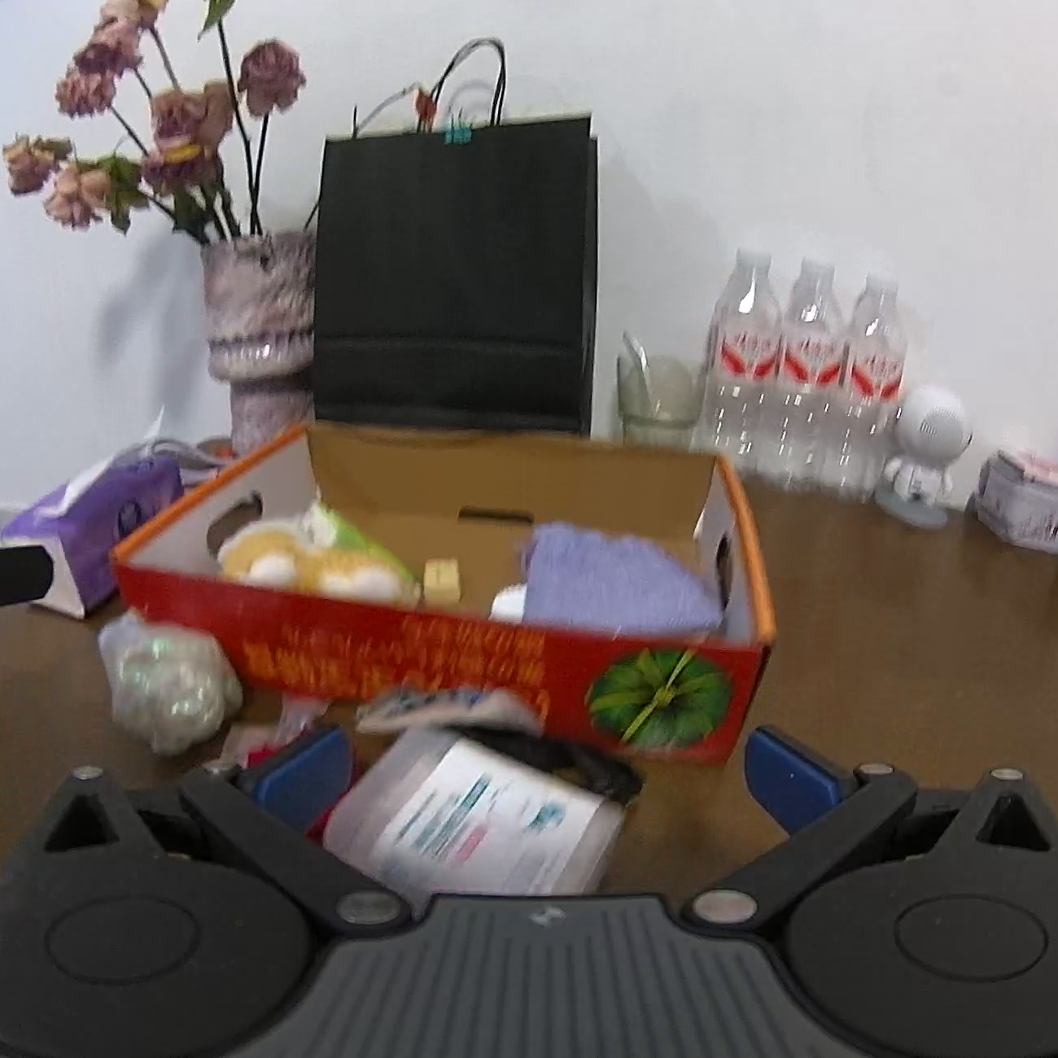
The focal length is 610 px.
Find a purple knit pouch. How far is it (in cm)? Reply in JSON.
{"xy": [585, 578], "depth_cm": 34.6}
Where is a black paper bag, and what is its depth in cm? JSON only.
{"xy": [458, 240], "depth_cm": 44.8}
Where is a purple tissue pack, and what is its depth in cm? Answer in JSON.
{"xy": [79, 523], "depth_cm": 31.5}
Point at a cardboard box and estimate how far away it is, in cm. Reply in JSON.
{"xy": [467, 497], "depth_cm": 46.3}
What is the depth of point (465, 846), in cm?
17.5
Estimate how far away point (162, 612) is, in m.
0.271
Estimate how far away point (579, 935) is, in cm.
5.1
